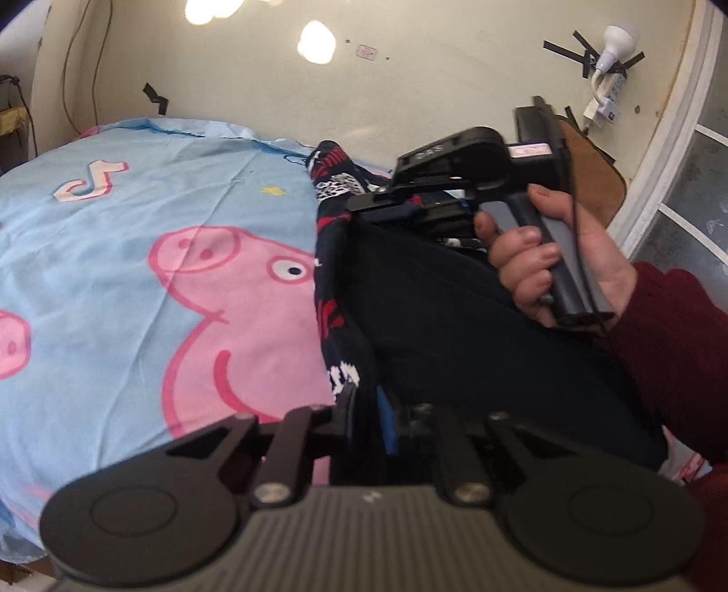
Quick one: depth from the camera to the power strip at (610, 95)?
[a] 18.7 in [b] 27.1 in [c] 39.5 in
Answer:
[a] 18.7 in
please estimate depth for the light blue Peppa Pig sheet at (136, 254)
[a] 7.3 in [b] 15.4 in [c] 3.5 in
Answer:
[a] 7.3 in
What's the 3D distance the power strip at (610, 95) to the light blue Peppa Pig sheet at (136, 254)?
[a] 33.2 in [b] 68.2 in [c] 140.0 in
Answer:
[a] 33.2 in
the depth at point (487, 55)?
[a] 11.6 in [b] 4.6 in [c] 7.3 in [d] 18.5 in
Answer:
[d] 18.5 in
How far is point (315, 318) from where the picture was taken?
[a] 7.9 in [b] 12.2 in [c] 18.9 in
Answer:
[a] 7.9 in
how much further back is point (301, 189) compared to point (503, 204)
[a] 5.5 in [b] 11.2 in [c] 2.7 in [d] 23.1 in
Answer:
[a] 5.5 in
